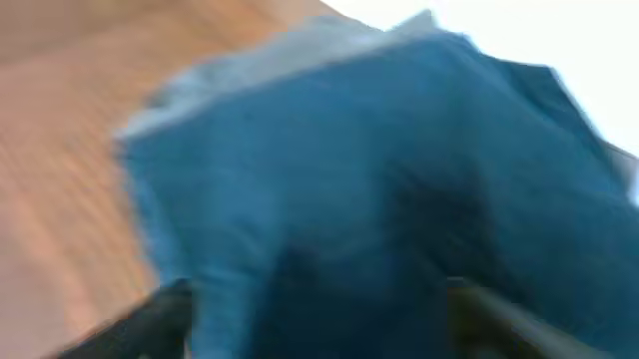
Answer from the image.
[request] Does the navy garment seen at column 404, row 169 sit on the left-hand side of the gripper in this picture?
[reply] No
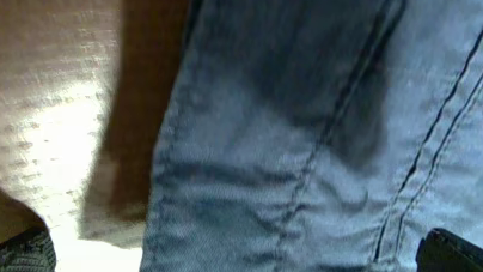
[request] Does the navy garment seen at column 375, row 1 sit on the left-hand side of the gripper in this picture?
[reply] No
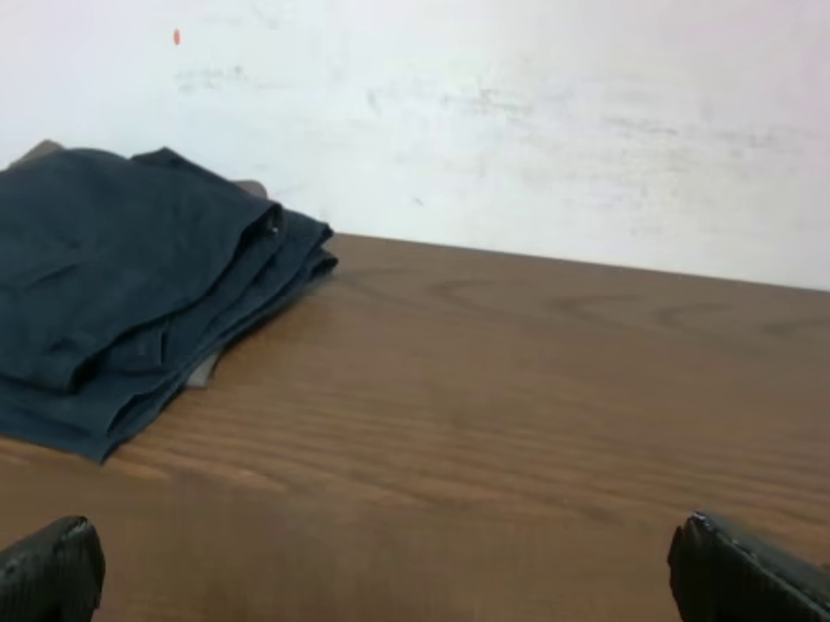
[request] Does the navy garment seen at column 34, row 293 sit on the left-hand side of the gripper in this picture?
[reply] Yes
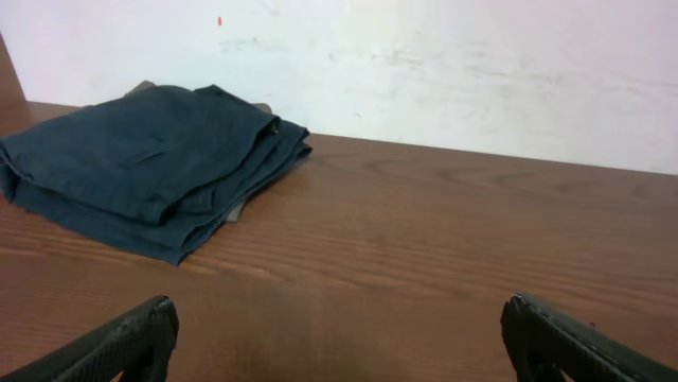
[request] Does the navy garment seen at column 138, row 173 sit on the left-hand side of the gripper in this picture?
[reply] Yes
